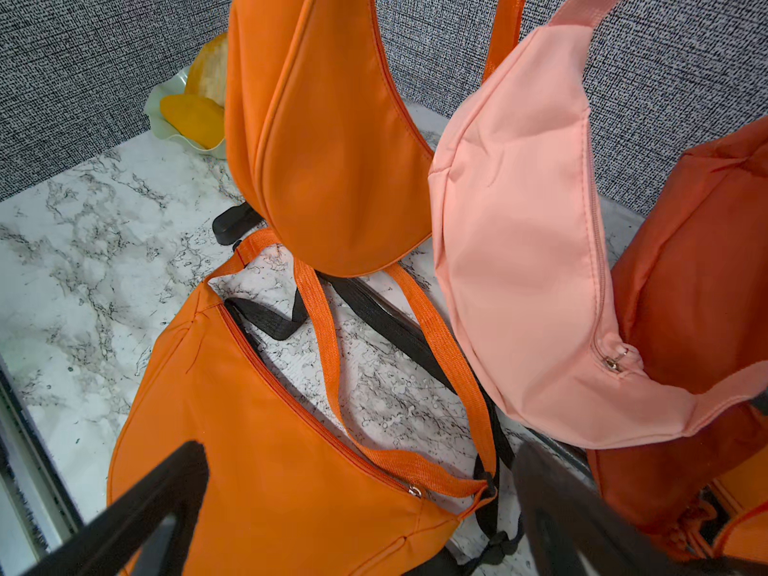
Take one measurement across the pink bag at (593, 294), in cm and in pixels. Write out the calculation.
Actual size ≈ 24.3 cm
Edge pixels: (492, 74), (661, 441)
Apparent size = √((661 - 492)² + (441 - 74)²) = 404 px
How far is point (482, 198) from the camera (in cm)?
21.5
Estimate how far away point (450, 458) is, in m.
0.312
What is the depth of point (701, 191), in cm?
21.7
